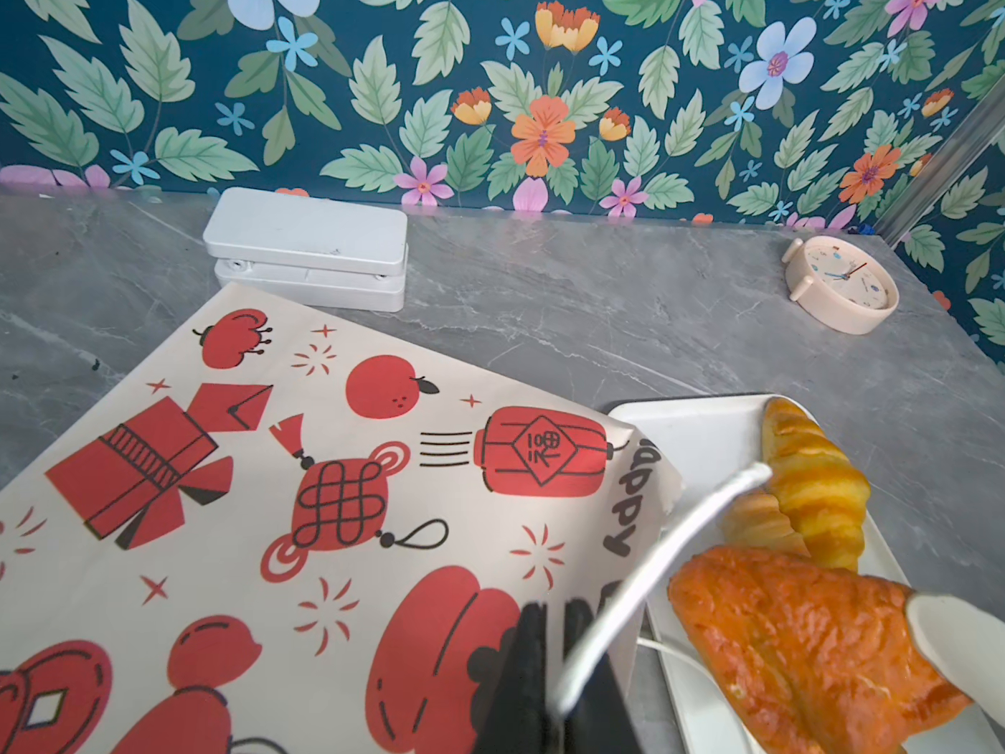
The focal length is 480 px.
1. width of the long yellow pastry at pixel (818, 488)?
approx. 0.063 metres
